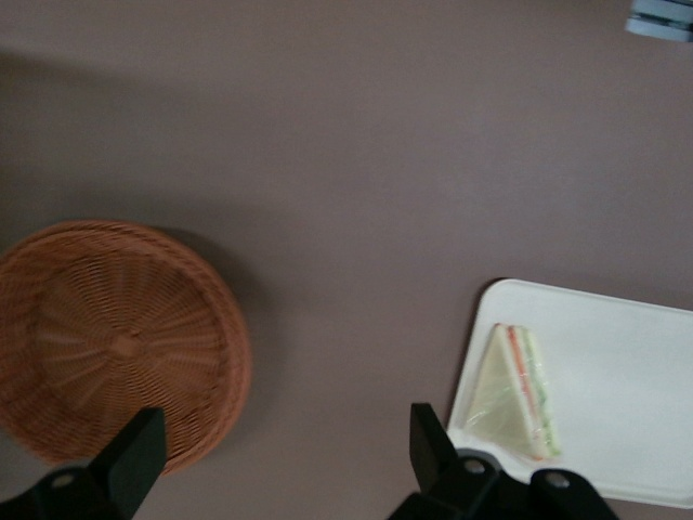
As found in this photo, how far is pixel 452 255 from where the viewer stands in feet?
1.606

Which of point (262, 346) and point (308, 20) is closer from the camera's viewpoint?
point (308, 20)

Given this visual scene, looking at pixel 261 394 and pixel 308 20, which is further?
pixel 261 394

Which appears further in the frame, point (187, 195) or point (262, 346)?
point (262, 346)

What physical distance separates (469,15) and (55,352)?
0.592m

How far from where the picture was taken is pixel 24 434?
0.458m

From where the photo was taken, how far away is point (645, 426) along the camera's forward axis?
539 mm

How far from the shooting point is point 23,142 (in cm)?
44.7

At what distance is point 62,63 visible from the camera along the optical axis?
43.5 cm

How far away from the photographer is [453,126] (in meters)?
0.463

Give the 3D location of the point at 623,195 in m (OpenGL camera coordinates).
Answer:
(0.318, 0.081, -0.485)

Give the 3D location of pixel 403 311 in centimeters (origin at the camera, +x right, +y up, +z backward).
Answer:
(6.4, -5.4, -49.9)

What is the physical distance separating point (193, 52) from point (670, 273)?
60.3 cm

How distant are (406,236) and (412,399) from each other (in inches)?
7.99

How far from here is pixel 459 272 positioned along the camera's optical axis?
0.494m

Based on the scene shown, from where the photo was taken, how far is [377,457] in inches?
21.01

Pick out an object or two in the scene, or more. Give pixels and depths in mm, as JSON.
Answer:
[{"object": "sandwich", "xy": [519, 393], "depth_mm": 458}, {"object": "tray", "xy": [617, 379], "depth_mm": 525}, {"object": "basket", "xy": [108, 337], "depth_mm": 477}]

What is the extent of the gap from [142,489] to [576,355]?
523 mm
